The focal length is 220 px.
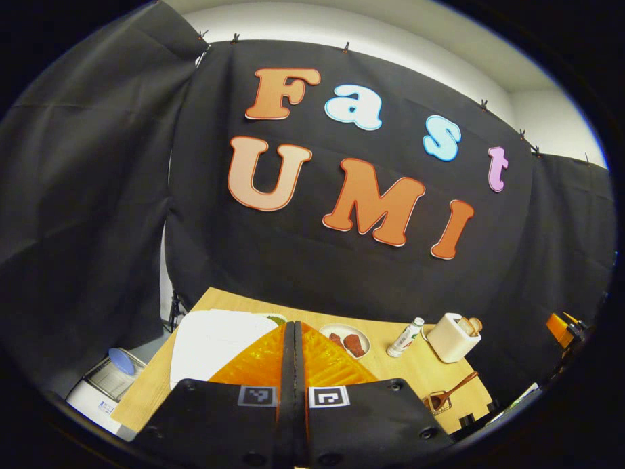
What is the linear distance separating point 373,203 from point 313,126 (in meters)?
0.409

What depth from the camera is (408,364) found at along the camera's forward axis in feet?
1.993

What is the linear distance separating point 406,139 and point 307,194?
48.3cm

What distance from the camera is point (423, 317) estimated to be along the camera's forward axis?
97.0 centimetres

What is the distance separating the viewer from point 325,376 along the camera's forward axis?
3.22 inches

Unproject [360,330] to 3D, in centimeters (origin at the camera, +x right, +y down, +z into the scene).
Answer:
(20.6, 44.5, 79.8)

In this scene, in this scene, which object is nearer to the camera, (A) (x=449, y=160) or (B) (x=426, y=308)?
(A) (x=449, y=160)

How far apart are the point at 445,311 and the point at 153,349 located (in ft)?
5.987

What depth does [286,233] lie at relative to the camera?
2.833 feet

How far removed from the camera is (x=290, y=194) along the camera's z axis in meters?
0.816

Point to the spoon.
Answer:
[454, 389]

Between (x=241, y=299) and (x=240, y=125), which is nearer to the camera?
(x=240, y=125)

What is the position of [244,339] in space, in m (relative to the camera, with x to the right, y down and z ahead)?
(-0.137, 0.250, 0.389)

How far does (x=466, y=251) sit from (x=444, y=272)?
16.3cm

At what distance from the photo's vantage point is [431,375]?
0.541 meters

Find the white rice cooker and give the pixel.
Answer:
[210, 341]

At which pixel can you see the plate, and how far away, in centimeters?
[348,330], 76.4 centimeters

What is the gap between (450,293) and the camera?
3.055 ft

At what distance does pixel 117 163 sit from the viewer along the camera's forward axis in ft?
1.543

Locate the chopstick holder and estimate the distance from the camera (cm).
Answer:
[451, 337], 63.4 cm

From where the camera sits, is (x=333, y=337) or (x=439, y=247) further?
(x=439, y=247)
